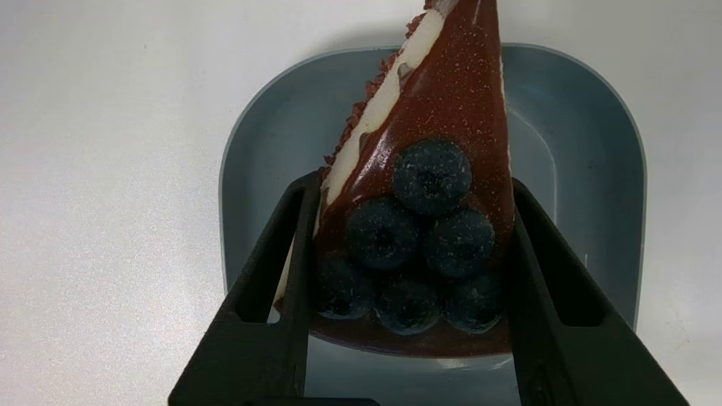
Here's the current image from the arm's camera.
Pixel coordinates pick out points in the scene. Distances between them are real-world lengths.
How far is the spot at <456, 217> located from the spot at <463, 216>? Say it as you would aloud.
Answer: six millimetres
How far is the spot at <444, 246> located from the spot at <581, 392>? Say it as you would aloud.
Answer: one hundred forty-three millimetres
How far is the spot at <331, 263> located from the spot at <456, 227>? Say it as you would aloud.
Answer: one hundred fourteen millimetres
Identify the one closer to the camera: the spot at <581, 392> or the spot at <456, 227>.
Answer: the spot at <581, 392>
